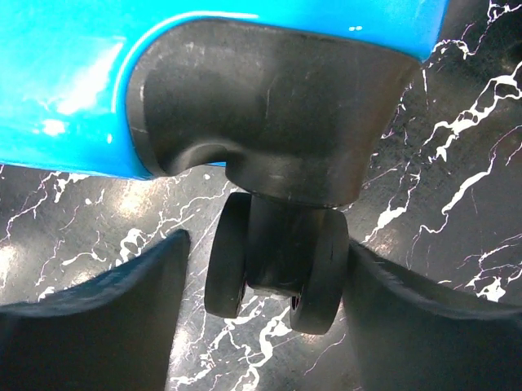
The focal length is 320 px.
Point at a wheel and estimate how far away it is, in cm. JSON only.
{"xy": [225, 284], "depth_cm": 11.4}
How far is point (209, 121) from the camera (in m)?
0.083
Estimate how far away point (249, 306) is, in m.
0.324
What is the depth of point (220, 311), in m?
0.120
